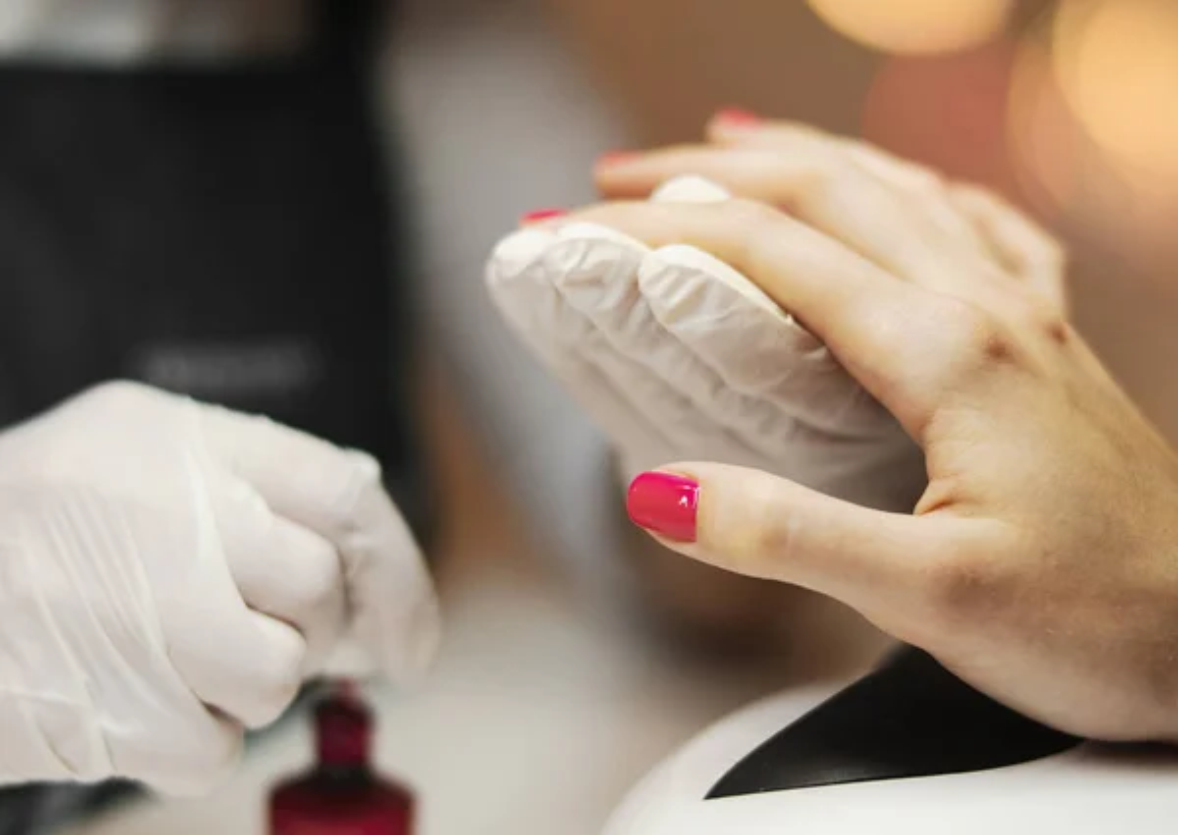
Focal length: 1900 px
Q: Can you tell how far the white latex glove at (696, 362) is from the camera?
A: roughly 16.0 in
